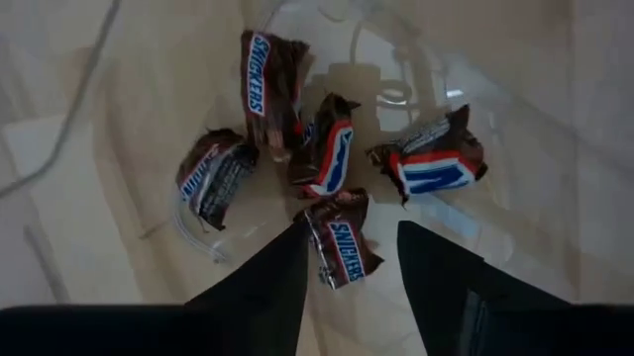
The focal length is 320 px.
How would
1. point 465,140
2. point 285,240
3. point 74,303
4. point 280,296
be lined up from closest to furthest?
point 280,296 → point 285,240 → point 465,140 → point 74,303

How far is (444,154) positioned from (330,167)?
0.045m

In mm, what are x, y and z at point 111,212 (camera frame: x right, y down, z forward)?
(-109, 16, 167)

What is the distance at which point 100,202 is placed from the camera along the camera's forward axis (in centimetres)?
16.6

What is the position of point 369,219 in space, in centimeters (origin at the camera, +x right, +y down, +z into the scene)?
(2.5, 1.9, 16.0)

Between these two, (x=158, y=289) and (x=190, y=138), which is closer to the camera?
(x=190, y=138)

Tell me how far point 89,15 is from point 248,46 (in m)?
0.085

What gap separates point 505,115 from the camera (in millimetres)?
145

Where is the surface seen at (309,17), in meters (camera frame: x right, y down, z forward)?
(-0.004, -0.072, 0.140)

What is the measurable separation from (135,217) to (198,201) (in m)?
0.059

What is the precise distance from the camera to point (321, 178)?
12.5cm

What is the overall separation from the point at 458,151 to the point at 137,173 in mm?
152

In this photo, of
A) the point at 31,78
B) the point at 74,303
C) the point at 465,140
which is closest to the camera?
the point at 465,140

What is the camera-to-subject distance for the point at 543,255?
0.159 metres

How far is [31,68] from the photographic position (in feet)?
0.501

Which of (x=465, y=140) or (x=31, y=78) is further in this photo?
(x=31, y=78)

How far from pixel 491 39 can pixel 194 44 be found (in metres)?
0.132

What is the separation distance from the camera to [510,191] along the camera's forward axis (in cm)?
15.2

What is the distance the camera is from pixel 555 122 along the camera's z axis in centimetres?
14.4

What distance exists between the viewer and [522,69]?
0.459 feet

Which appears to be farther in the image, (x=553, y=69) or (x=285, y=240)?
(x=553, y=69)

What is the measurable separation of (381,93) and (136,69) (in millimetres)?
116

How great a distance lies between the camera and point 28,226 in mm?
172
